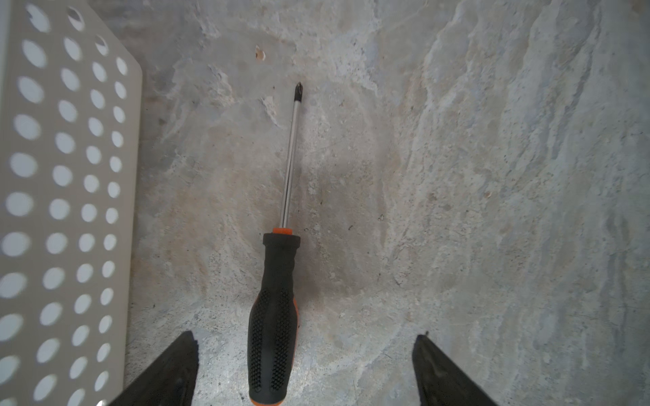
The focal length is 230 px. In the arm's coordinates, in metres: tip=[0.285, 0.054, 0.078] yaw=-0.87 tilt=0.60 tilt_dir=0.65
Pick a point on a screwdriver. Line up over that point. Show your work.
Screwdriver: pixel (275, 334)
Spot straight below the gripper: (316, 299)
Error right in the image ~ -0.025 m
Error up in the image ~ -0.012 m
Image right, in the arm's axes = (cos(yaw), sin(yaw)) = (cos(-0.87), sin(-0.87)) = (0.645, -0.764)
Image up, in the arm's axes = (-sin(yaw), cos(yaw)) = (0.764, 0.645)
Move = error right * image right + error up * image up = -0.025 * (0.645, -0.764) + (-0.012) * (0.764, 0.645) = (-0.025, 0.011) m
New position = tip + move = (0.285, 0.054) + (-0.025, 0.011) = (0.260, 0.065) m
Length of the move = sqrt((-0.025)**2 + 0.011**2) = 0.027 m
Already lined up (within 0.02 m)? 0.027 >= 0.02, so no
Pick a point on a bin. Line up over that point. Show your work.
Bin: pixel (52, 210)
Spot straight below the gripper: (316, 299)
Error right in the image ~ -0.121 m
Error up in the image ~ 0.050 m
Image right, in the arm's axes = (cos(yaw), sin(yaw)) = (cos(-0.87), sin(-0.87)) = (0.645, -0.764)
Image up, in the arm's axes = (-sin(yaw), cos(yaw)) = (0.764, 0.645)
Move = error right * image right + error up * image up = -0.121 * (0.645, -0.764) + 0.050 * (0.764, 0.645) = (-0.040, 0.125) m
New position = tip + move = (0.285, 0.054) + (-0.040, 0.125) = (0.245, 0.179) m
Length of the move = sqrt((-0.040)**2 + 0.125**2) = 0.131 m
Already lined up (within 0.02 m)? 0.131 >= 0.02, so no
